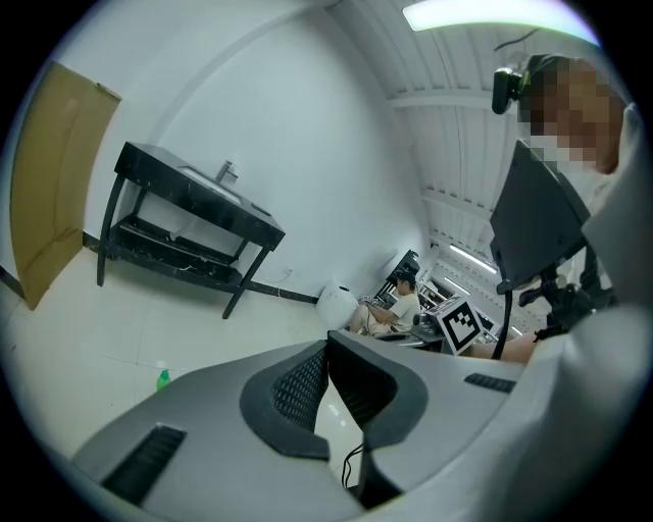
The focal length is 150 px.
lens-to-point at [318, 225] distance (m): 1.6
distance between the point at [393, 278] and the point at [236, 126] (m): 2.9
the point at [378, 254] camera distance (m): 2.7
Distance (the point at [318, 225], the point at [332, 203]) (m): 0.3
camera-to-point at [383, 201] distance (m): 2.0
